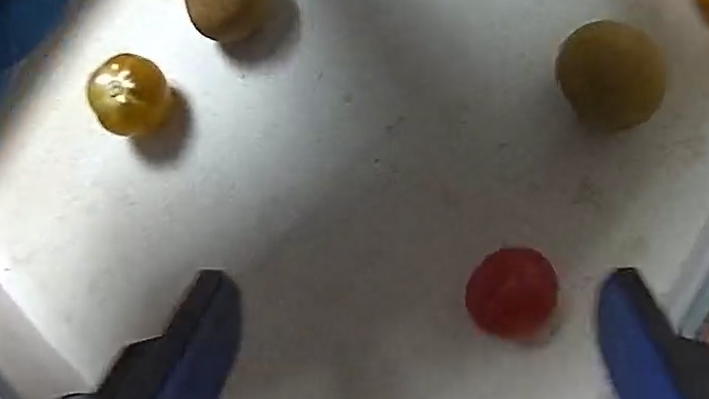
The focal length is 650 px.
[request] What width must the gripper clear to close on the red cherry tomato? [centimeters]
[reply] 2.2 cm
